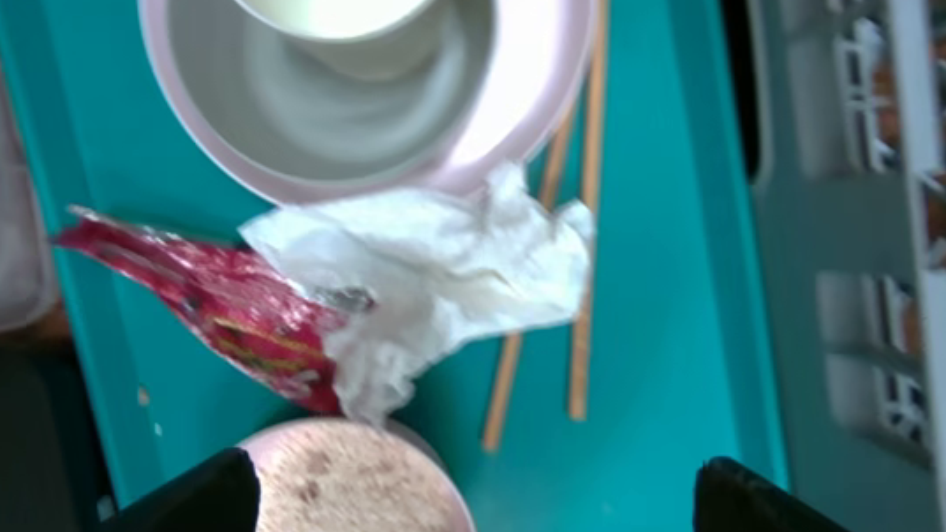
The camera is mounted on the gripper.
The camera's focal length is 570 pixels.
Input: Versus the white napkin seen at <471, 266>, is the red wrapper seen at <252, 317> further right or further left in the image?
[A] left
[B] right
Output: A
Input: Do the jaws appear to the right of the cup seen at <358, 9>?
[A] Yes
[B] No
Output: A
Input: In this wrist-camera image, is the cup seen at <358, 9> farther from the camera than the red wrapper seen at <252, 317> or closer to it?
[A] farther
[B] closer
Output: B
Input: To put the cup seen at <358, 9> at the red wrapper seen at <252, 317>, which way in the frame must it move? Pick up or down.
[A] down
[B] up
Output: A
